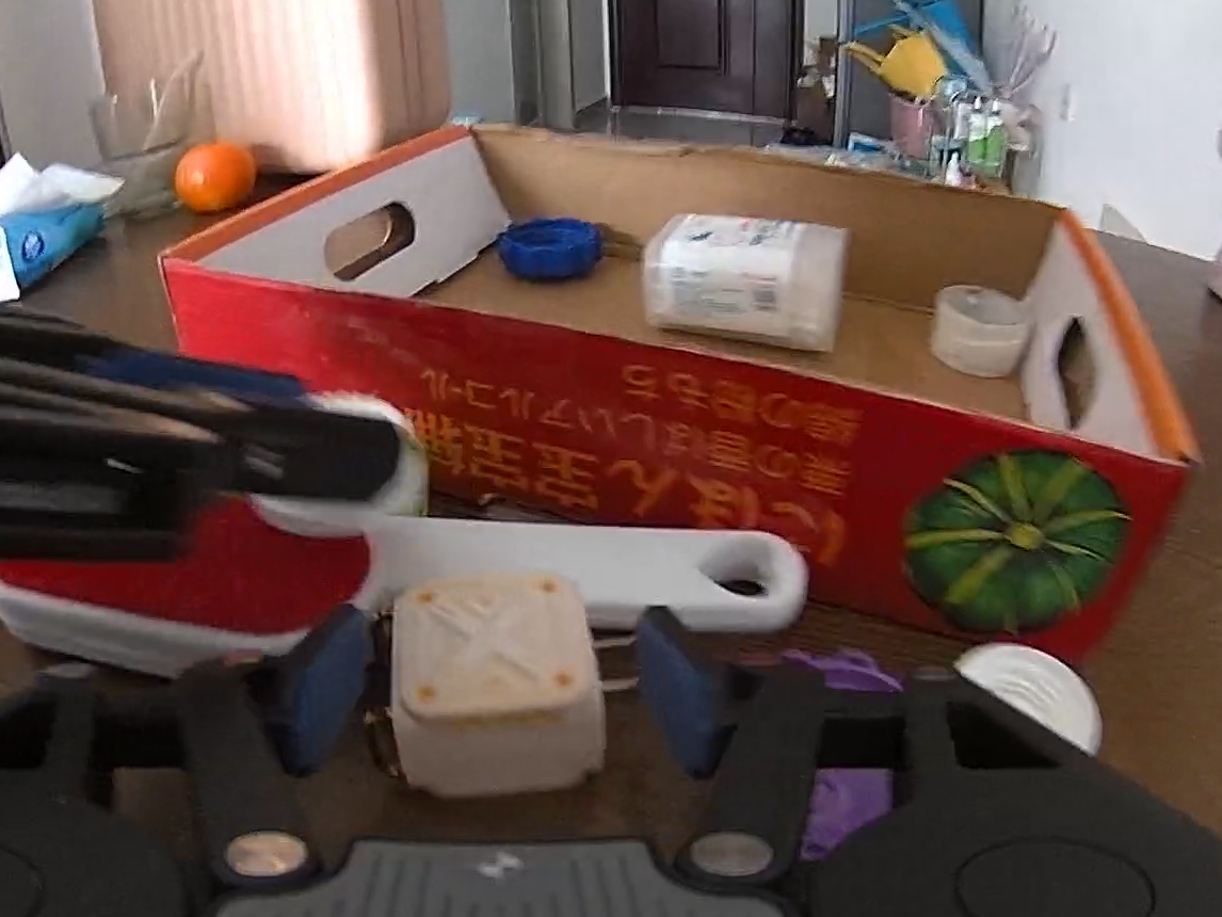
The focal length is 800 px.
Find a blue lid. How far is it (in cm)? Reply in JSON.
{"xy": [547, 251], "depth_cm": 38.4}
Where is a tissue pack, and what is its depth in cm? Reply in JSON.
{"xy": [2, 242], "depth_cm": 43.3}
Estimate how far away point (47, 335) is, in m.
0.157
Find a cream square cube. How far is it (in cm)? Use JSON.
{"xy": [496, 700], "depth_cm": 13.5}
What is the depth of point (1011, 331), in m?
0.291
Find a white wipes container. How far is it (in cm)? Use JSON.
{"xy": [746, 282], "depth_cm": 31.0}
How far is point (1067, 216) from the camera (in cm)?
28.4
